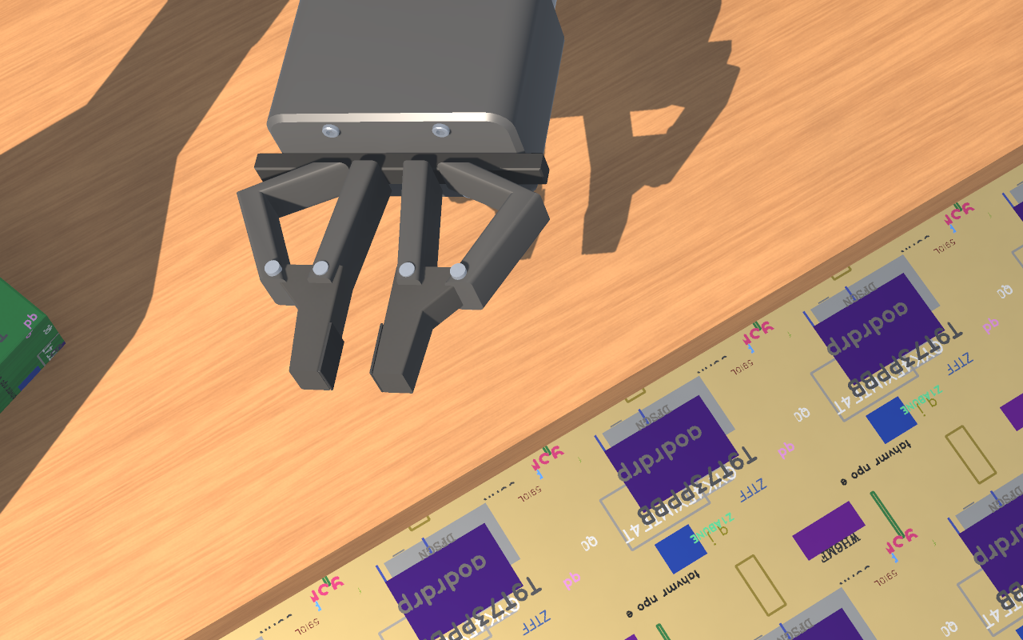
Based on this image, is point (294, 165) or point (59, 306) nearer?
point (294, 165)

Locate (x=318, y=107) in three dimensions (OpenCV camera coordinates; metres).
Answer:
(-0.056, -0.062, 0.552)

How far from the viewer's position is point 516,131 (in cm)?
54.2

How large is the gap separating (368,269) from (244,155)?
0.061 m

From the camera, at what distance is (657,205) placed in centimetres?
65.4

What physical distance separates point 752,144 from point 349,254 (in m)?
0.180

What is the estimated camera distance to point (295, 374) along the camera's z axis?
0.529 metres

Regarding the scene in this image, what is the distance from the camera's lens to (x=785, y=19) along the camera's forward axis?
67.8 centimetres

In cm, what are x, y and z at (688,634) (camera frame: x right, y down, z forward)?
(14.5, 25.8, 155.4)

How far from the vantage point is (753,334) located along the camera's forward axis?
1.641 m

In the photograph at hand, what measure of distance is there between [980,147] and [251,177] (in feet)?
0.835

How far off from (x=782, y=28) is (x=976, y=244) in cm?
104.1

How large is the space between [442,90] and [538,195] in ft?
0.138

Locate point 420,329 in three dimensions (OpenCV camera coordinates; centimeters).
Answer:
(-2.5, 0.3, 52.7)

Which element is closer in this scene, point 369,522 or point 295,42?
point 295,42

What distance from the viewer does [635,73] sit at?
67.1cm

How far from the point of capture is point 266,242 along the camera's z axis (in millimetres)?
549

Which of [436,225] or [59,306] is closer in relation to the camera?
[436,225]

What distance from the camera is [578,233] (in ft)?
2.135

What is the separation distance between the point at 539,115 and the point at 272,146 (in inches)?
5.25

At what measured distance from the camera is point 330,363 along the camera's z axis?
0.532m
